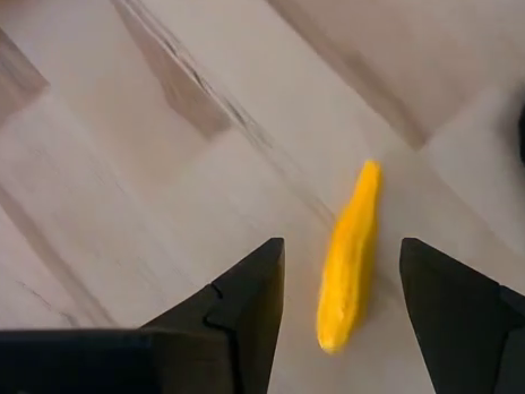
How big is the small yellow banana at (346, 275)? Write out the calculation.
True span ≈ 6.7 cm
Edges: (334, 352), (366, 162)
Apparent span = √((366 − 334)² + (352 − 162)²) = 193 px
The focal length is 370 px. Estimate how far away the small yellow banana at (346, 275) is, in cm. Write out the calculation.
Distance = focal length × true span / apparent span = 370 × 6.7 / 193 = 12.8 cm
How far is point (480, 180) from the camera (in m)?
0.139
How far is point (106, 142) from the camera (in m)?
0.142
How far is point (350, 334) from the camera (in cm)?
13.0
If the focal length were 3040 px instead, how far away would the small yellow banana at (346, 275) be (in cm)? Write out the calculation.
Distance = focal length × true span / apparent span = 3040 × 6.7 / 193 = 105.5 cm
